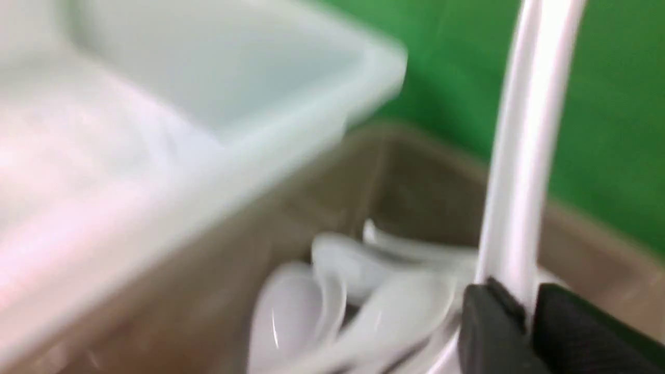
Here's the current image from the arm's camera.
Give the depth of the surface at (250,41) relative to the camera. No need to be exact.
The distance between the lens and the surface at (250,41) is 12 inches.

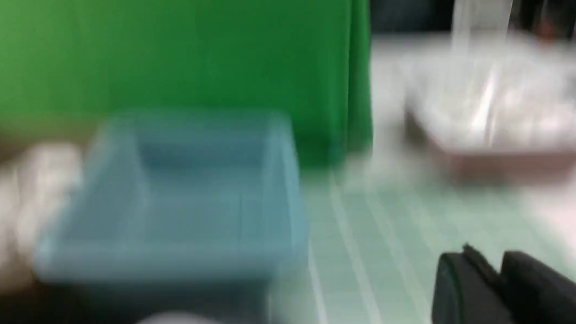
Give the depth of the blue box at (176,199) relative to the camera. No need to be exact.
The distance between the lens and the blue box at (176,199) is 17 inches.

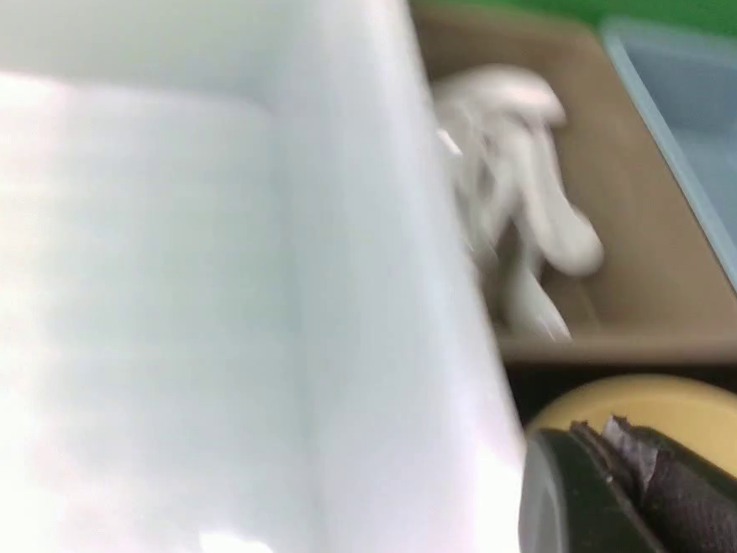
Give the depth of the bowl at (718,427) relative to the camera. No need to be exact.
The distance between the lens and the bowl at (718,427) is 17 inches.

